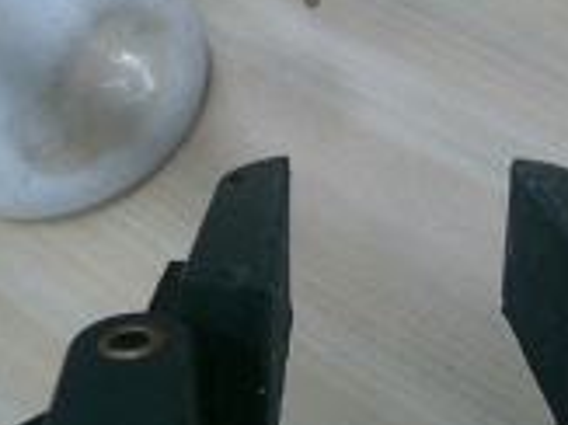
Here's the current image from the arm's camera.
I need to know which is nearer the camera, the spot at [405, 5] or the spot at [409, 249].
the spot at [409, 249]

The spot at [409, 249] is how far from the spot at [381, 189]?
0.6 in

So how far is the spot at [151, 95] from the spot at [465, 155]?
2.9 in

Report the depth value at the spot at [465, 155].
7.0 in

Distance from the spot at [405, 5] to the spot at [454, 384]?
3.9 in

